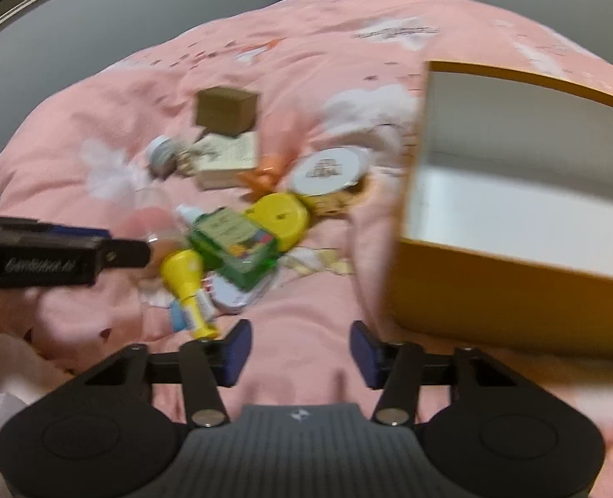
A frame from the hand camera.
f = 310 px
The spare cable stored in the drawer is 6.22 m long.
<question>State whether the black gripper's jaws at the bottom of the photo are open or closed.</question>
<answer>Open, with a gap between them.</answer>
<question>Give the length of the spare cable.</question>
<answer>The spare cable is 6.22 m long.</answer>
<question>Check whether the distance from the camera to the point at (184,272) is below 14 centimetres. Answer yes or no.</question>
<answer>no</answer>
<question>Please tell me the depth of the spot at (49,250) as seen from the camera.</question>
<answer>10.6 centimetres, roughly.</answer>
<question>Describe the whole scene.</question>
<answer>A black two-jawed gripper reaches over a rumpled pink patterned cloth. A pile of small, colourful objects lies on the cloth, and a box with a pale interior and brownish-yellow sides stands to the right. Another dark device with lettering on it juts in from the left.</answer>
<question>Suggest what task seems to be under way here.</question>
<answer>The robot seems to be picking up small items from the cloth, perhaps to put them in the box.</answer>
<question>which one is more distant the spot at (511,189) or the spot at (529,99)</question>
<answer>It would be the spot at (511,189).</answer>
